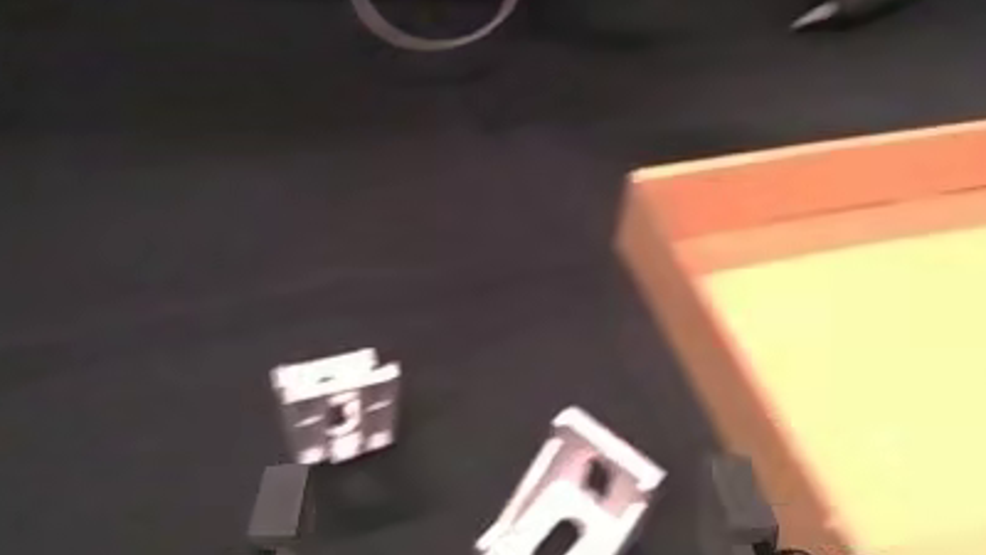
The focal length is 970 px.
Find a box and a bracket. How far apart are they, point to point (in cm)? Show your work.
Box: pixel (955, 346), depth ≈ 38.4 cm
Bracket: pixel (575, 509), depth ≈ 30.7 cm
Difference across the image ≈ 16.7 cm
Depth difference = 38.4 - 30.7 = 7.7 cm
Distance = √(difference across the image² + depth difference²) = √(16.7² + 7.7²) = 18.4 cm
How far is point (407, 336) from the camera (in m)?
0.366
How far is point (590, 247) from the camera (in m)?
0.408
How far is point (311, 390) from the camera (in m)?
0.300
